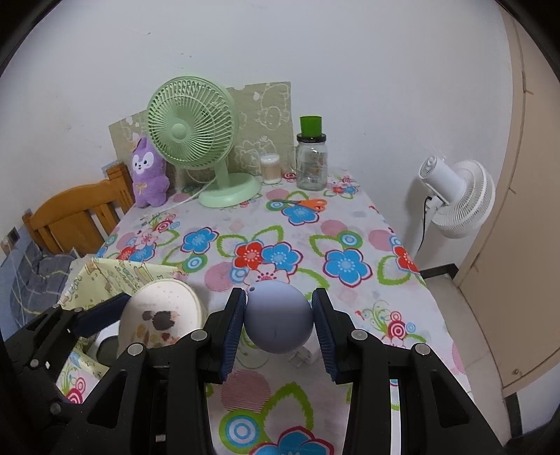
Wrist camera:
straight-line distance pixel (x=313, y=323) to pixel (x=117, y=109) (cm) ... 78.1
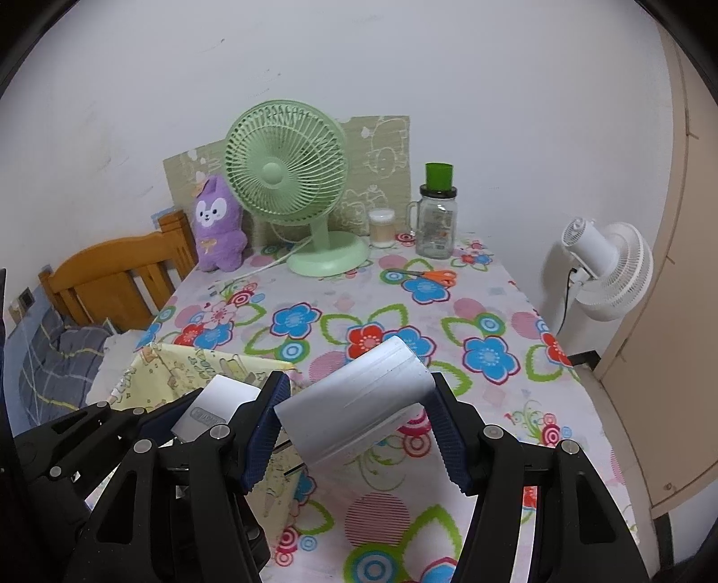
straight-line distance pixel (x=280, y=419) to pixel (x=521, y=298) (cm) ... 45.9
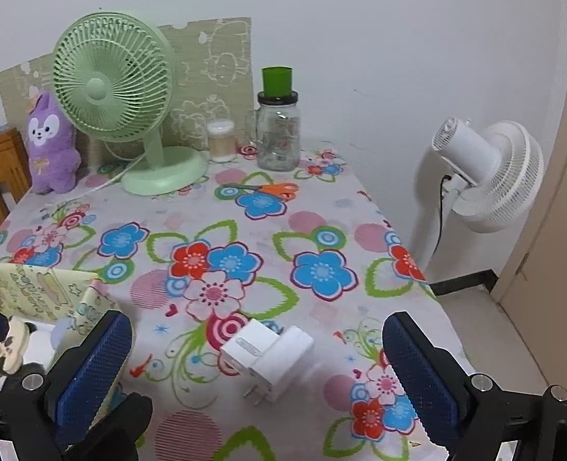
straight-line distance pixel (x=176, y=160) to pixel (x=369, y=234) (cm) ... 38.3
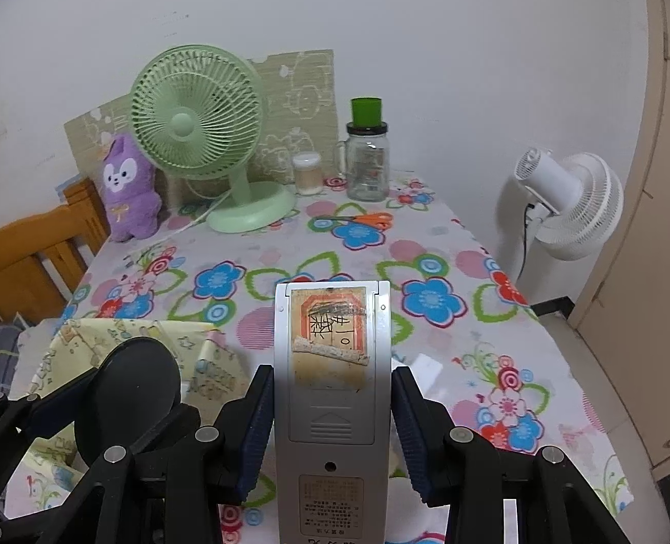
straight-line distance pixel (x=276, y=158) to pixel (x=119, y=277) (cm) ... 39.1
